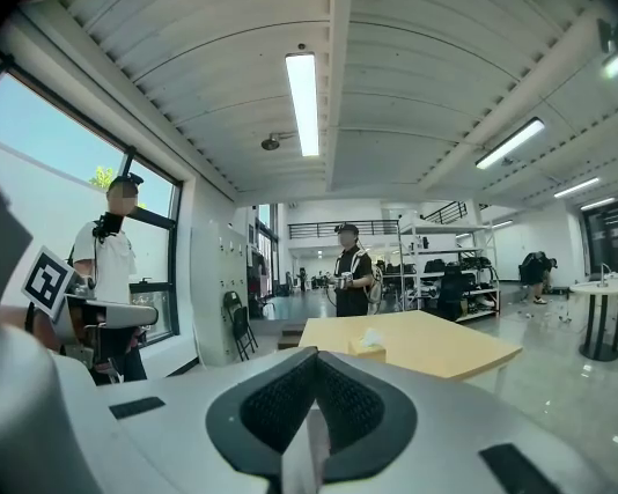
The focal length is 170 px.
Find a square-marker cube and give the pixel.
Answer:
[48,279]

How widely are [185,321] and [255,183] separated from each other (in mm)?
2447

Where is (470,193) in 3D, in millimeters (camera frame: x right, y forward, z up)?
(3518, 2920, 1271)

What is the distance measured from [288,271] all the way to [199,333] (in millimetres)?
2946

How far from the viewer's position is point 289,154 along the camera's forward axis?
2331 mm

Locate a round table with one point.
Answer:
[607, 290]

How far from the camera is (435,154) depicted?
212.1 cm

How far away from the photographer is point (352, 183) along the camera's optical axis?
3.112 meters

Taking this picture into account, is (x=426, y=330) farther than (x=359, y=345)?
Yes

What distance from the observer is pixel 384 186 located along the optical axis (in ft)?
10.101

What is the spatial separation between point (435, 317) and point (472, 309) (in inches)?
96.36

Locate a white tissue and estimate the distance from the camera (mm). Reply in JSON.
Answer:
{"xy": [370, 333], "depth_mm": 606}

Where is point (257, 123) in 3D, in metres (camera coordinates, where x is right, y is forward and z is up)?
(-0.584, 1.731, 1.380)

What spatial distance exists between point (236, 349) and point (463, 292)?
3.192 metres

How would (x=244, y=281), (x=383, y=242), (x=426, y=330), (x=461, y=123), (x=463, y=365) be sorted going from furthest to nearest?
1. (x=383, y=242)
2. (x=244, y=281)
3. (x=461, y=123)
4. (x=426, y=330)
5. (x=463, y=365)

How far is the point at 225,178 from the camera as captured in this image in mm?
2778

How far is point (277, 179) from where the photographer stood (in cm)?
300.1

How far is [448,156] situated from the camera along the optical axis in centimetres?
205.5

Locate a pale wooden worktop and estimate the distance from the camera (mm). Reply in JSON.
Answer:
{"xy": [447, 348], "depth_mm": 581}

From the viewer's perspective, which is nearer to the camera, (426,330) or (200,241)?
(426,330)

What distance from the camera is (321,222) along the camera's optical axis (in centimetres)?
479.5
